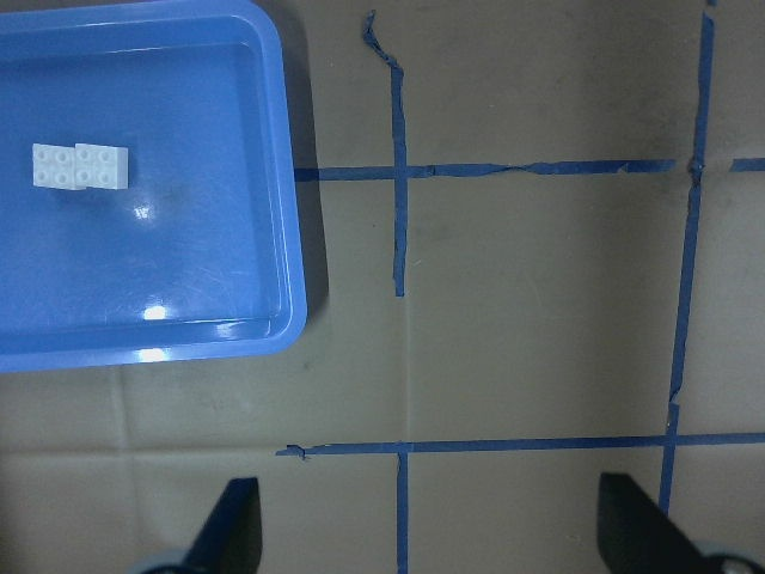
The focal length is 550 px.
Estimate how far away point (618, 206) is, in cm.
44.9
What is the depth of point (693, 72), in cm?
42.9
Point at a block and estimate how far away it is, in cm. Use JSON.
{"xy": [102, 164], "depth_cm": 41.8}
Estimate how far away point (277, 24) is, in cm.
41.8
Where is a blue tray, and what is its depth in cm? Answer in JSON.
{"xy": [179, 266], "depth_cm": 45.4}
